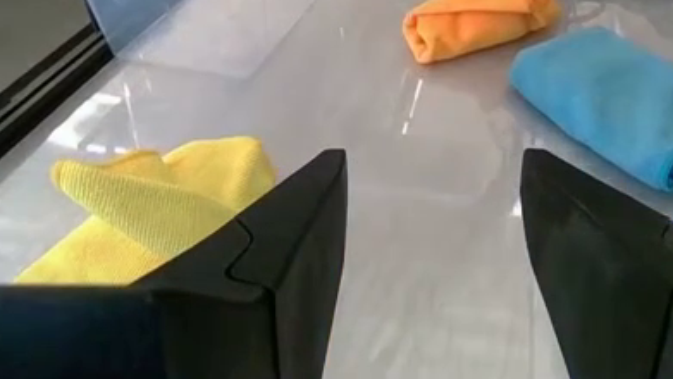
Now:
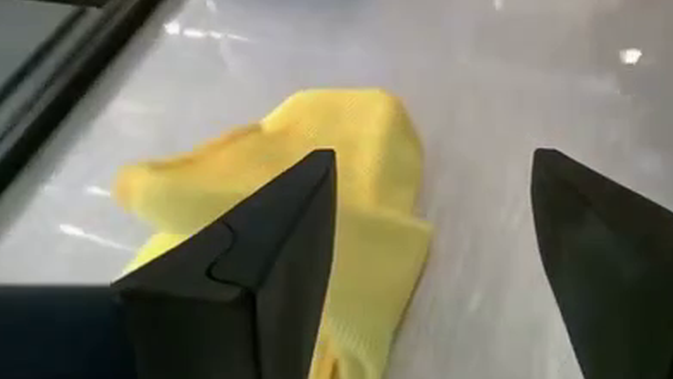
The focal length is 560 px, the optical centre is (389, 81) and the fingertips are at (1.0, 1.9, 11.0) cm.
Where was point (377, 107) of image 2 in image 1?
[245, 148]
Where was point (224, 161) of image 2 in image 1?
[130, 168]
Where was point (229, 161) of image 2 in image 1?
[134, 169]
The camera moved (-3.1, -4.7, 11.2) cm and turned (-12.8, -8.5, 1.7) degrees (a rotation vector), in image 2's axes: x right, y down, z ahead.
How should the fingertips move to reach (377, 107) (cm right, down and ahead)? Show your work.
In image 1: (245, 148)
Lens distortion: small
Corrected for the turn = (245, 148) rotated by (12.8, 8.5, -1.7) degrees = (332, 25)
Disparity in y = 25 − 107 = -82 px
Pixels from centre = 25 − 81 = -56 px
Depth = (focal length × move down − pixels from centre × move ahead) ÷ disparity = (560 × (-4.7) − (-56) × 11.2) ÷ (-82) = (-2632 − (-627.2)) ÷ (-82) = -2004.8 ÷ (-82) = 24.4 cm
Right of the camera = (x − centre x) × depth ÷ focal length = (377 − 389) × 24.4 ÷ 560 = -0.5 cm
Down from the camera = (y − centre y) × depth ÷ focal length = (107 − 81) × 24.4 ÷ 560 = 1.1 cm
Offset = (right, down, depth) − fingertips = (-0.5, 1.1, 24.4) − (1.0, 1.9, 11.0) = (-1.5, -0.8, 13.4) cm
Would closing now pinch that exact spot? no
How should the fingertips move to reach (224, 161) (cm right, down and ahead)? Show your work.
In image 1: (130, 168)
Lens distortion: small
Corrected for the turn = (130, 168) rotated by (12.8, 8.5, -1.7) degrees = (228, 47)
Disparity in y = 47 − 161 = -114 px
Pixels from centre = 47 − 81 = -34 px
Depth = (focal length × move down − pixels from centre × move ahead) ÷ disparity = (560 × (-4.7) − (-34) × 11.2) ÷ (-114) = (-2632 − (-380.8)) ÷ (-114) = -2251.2 ÷ (-114) = 19.7 cm
Right of the camera = (x − centre x) × depth ÷ focal length = (224 − 389) × 19.7 ÷ 560 = -5.8 cm
Down from the camera = (y − centre y) × depth ÷ focal length = (161 − 81) × 19.7 ÷ 560 = 2.8 cm
Offset = (right, down, depth) − fingertips = (-5.8, 2.8, 19.7) − (1.0, 1.9, 11.0) = (-6.8, 0.9, 8.7) cm
Would closing now pinch that exact spot? no
